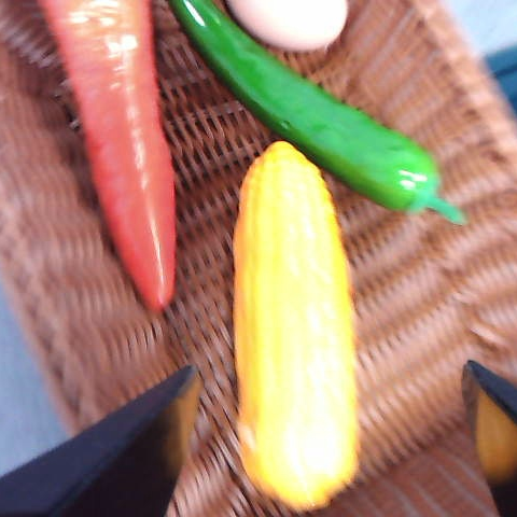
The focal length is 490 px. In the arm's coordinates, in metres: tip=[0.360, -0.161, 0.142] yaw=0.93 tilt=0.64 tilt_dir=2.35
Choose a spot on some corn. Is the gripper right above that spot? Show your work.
Corn: pixel (293, 335)
Going straight down, the gripper lands at: (319, 383)
Offset right in the image ≈ -0.010 m
Offset up in the image ≈ 0.018 m
Image right, in the arm's axes = (cos(yaw), sin(yaw)) = (cos(0.93), sin(0.93)) = (0.598, 0.802)
Image up, in the arm's axes = (-sin(yaw), cos(yaw)) = (-0.802, 0.598)
Move = offset right * image right + offset up * image up = -0.010 * (0.598, 0.802) + 0.018 * (-0.802, 0.598) = (-0.020, 0.003) m
New position = tip + move = (0.360, -0.161) + (-0.020, 0.003) = (0.340, -0.158) m
Length of the move = sqrt((-0.020)^2 + 0.003^2) = 0.02022 m
Lined up (within 0.02 m)? 0.02022 >= 0.02, so no
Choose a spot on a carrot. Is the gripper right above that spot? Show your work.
Carrot: pixel (125, 151)
Going straight down, the gripper lands at: (319, 383)
Offset right in the image ≈ -0.077 m
Offset up in the image ≈ 0.092 m
Image right, in the arm's axes = (cos(yaw), sin(yaw)) = (cos(0.93), sin(0.93)) = (0.598, 0.802)
Image up, in the arm's axes = (-sin(yaw), cos(yaw)) = (-0.802, 0.598)
Move = offset right * image right + offset up * image up = -0.077 * (0.598, 0.802) + 0.092 * (-0.802, 0.598) = (-0.120, -0.007) m
New position = tip + move = (0.360, -0.161) + (-0.120, -0.007) = (0.240, -0.168) m
Length of the move = sqrt((-0.120)^2 + (-0.007)^2) = 0.120 m
Lined up (within 0.02 m)? 0.120 >= 0.02, so no
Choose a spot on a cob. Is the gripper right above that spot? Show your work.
Cob: pixel (324, 432)
Going straight down, the gripper lands at: (319, 383)
Offset right in the image ≈ 0.002 m
Offset up in the image ≈ -0.016 m
Image right, in the arm's axes = (cos(yaw), sin(yaw)) = (cos(0.93), sin(0.93)) = (0.598, 0.802)
Image up, in the arm's axes = (-sin(yaw), cos(yaw)) = (-0.802, 0.598)
Move = offset right * image right + offset up * image up = 0.002 * (0.598, 0.802) + (-0.016) * (-0.802, 0.598) = (0.014, -0.008) m
New position = tip + move = (0.360, -0.161) + (0.014, -0.008) = (0.374, -0.169) m
Length of the move = sqrt(0.014^2 + (-0.008)^2) = 0.016 m
Lined up (within 0.02 m)? 0.016 < 0.02, so yes
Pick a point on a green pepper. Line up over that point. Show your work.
Green pepper: pixel (315, 120)
Going straight down, the gripper lands at: (319, 383)
Offset right in the image ≈ -0.001 m
Offset up in the image ≈ 0.118 m
Image right, in the arm's axes = (cos(yaw), sin(yaw)) = (cos(0.93), sin(0.93)) = (0.598, 0.802)
Image up, in the arm's axes = (-sin(yaw), cos(yaw)) = (-0.802, 0.598)
Move = offset right * image right + offset up * image up = -0.001 * (0.598, 0.802) + 0.118 * (-0.802, 0.598) = (-0.095, 0.070) m
New position = tip + move = (0.360, -0.161) + (-0.095, 0.070) = (0.265, -0.091) m
Length of the move = sqrt((-0.095)^2 + 0.070^2) = 0.118 m
Lined up before moving (within 0.02 m)? 0.118 >= 0.02, so no
